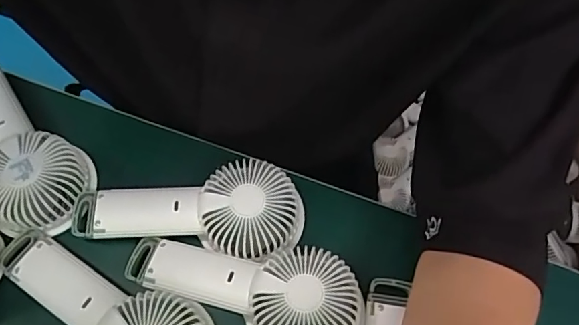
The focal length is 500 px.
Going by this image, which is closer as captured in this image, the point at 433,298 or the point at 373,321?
the point at 433,298

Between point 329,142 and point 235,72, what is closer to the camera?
point 235,72

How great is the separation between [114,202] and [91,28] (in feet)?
0.484

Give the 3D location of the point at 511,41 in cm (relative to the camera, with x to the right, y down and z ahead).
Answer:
(12.2, -6.6, 27.3)

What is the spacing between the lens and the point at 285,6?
0.283 m

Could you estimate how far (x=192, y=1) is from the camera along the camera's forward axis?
28.9 cm

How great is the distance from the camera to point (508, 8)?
0.260 metres

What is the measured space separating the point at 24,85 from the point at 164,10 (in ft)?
0.789

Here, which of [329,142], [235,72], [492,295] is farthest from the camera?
[329,142]

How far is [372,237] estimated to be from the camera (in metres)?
0.405

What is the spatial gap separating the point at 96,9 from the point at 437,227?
10.64 inches

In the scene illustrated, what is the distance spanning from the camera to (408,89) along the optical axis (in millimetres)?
330

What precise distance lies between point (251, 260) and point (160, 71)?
15.9 cm

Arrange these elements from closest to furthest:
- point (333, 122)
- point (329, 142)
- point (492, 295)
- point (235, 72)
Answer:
point (492, 295) → point (235, 72) → point (333, 122) → point (329, 142)

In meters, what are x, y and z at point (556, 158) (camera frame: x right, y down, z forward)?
(0.167, -0.003, 0.311)

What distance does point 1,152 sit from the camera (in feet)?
1.351

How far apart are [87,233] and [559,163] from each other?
0.348m

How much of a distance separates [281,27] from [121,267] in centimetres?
23.2

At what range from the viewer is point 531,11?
260 millimetres

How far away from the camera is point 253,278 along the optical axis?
371 mm

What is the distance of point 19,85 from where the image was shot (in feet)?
1.513

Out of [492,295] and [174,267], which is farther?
[174,267]

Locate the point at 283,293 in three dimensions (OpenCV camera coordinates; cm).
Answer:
(-0.5, 9.5, 36.1)
